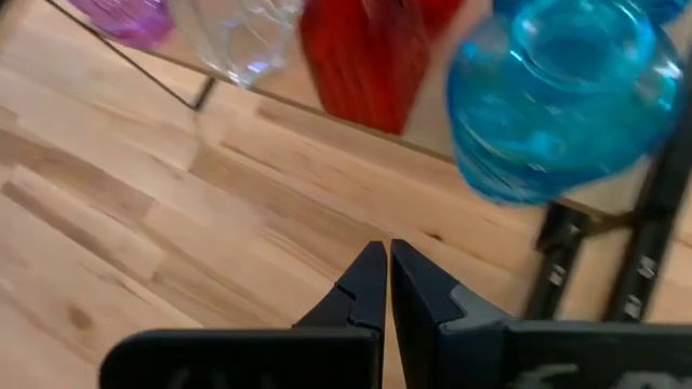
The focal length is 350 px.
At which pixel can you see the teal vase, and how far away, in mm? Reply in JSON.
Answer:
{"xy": [562, 103], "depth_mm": 126}

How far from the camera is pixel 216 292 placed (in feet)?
1.182

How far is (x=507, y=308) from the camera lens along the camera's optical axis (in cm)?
30.1

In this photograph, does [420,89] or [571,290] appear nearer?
[420,89]

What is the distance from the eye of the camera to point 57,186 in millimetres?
442

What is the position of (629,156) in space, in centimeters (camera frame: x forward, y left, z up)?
(12.7, -10.1, 1.4)

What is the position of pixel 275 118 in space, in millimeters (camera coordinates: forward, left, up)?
(398, 89, 87)

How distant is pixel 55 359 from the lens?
0.380 meters

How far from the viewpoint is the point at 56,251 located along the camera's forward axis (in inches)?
16.39

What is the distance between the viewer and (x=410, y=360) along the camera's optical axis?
78 millimetres

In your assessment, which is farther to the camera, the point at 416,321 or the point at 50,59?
the point at 50,59

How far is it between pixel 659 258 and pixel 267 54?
0.334 meters

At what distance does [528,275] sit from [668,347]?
0.301 metres

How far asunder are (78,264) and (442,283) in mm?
479

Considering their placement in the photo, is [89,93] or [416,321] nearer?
[416,321]

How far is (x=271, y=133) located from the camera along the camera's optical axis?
1.294ft

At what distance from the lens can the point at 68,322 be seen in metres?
0.388

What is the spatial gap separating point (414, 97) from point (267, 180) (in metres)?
0.223
